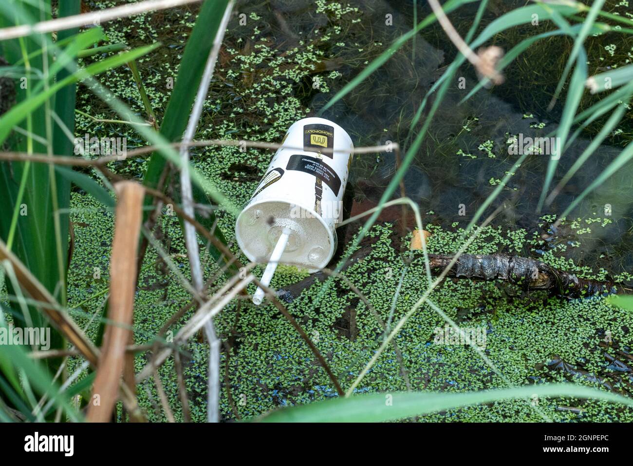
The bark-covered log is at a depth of 79.3 cm.
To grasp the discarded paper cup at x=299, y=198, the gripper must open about 7.8 cm.
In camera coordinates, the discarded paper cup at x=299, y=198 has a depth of 79.0 cm.
